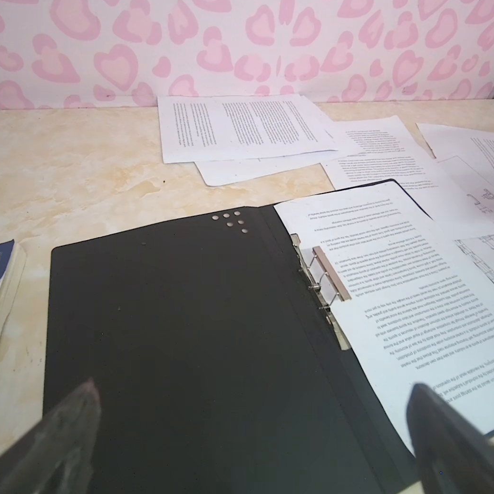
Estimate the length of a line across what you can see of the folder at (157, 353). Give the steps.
Physical size ≈ 28.1 cm
Edges: (46, 353), (354, 355)
Size in pixels = √((354 - 46)² + (355 - 353)²) = 308 px
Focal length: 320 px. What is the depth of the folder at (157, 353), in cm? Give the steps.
Distance from the camera = focal length · physical size / size in pixels = 320 · 28.1 / 308 = 29.2 cm
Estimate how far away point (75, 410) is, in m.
0.08
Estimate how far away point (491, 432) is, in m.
0.28
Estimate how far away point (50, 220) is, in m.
0.39
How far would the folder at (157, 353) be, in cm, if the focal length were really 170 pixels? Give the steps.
Distance from the camera = focal length · physical size / size in pixels = 170 · 28.1 / 308 = 15.5 cm
